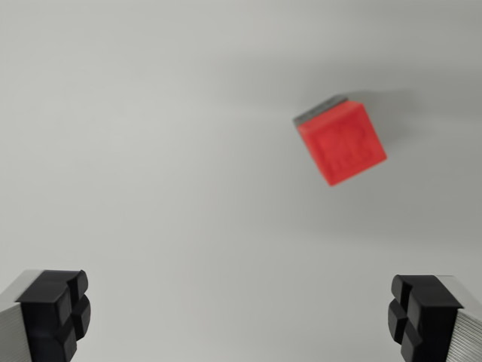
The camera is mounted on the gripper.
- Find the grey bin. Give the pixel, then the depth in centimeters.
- I don't see a grey bin.
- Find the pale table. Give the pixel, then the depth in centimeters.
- (151, 151), 44.2 centimeters
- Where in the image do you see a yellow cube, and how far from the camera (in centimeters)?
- I don't see a yellow cube.
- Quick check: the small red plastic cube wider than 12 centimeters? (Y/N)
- N
